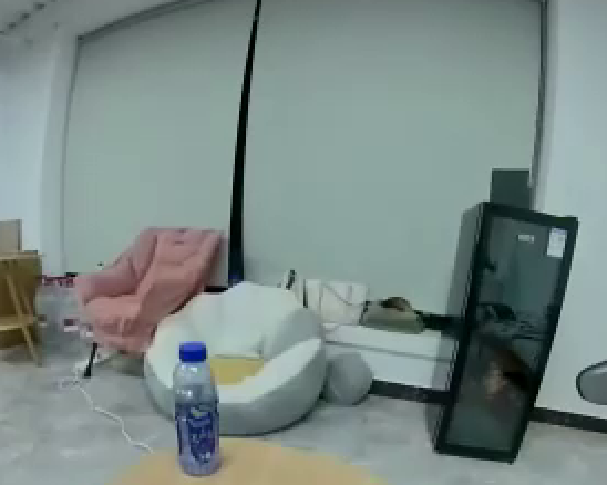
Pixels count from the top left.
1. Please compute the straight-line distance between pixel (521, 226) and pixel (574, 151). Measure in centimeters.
85.2 cm
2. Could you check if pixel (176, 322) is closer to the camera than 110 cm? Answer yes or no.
no
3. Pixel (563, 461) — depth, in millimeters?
1040 mm
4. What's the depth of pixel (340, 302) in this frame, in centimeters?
184.6 cm
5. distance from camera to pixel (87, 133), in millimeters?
2707 mm
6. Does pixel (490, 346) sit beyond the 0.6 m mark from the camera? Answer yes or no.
yes
